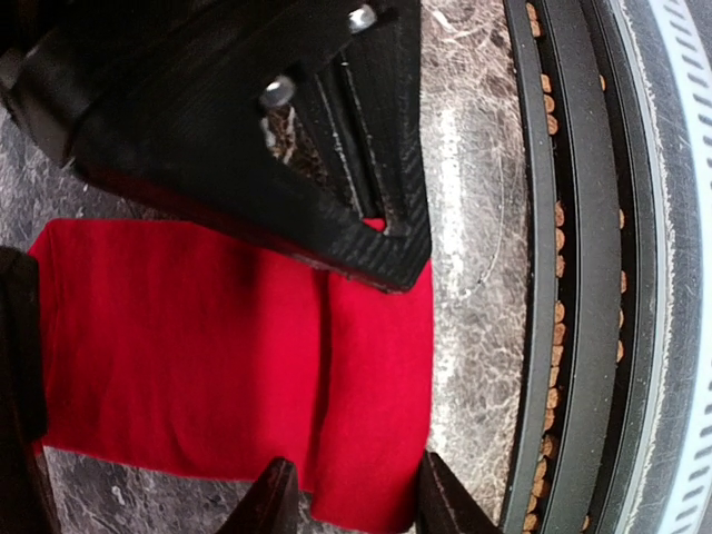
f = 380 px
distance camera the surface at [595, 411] The depth is 10.9 cm.
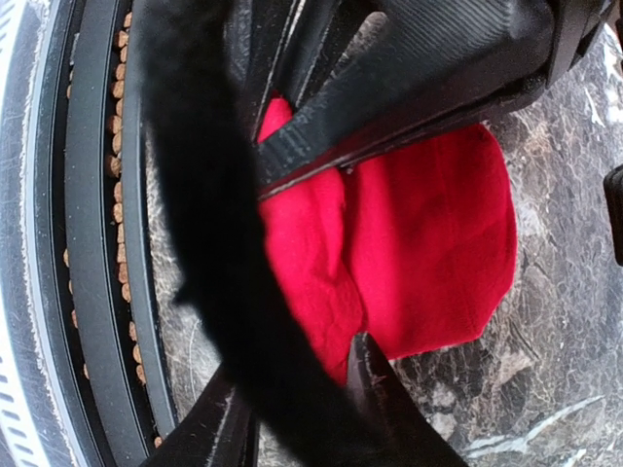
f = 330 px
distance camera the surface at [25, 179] The depth is 10.9 cm.
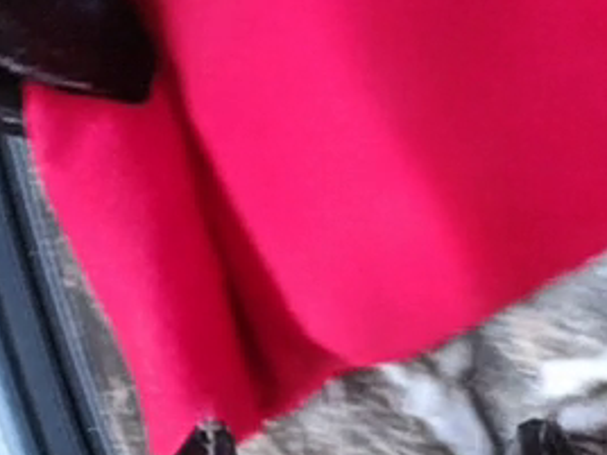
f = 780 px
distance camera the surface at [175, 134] The depth is 11.8 cm.
